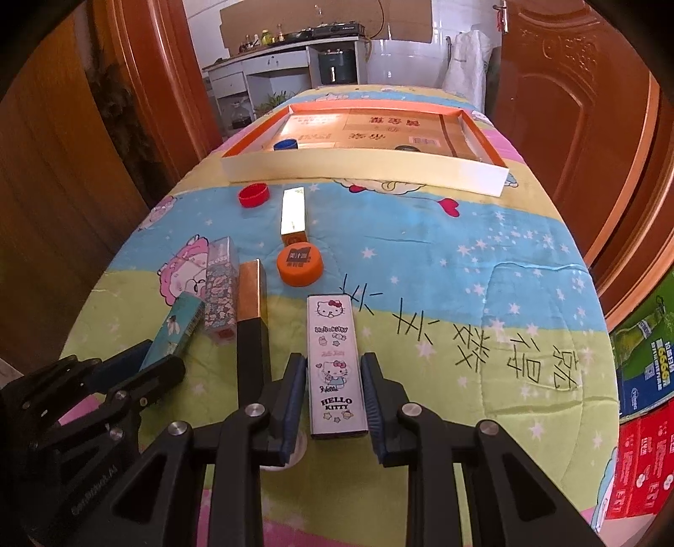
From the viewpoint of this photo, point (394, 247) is 176 mm away.
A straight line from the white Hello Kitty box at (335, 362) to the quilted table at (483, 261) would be 127 mm long.
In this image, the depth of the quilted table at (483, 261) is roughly 162 mm.
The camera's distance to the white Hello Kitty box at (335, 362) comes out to 119 mm.
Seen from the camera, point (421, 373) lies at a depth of 125 mm.
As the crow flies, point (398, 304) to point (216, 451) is 122 mm.
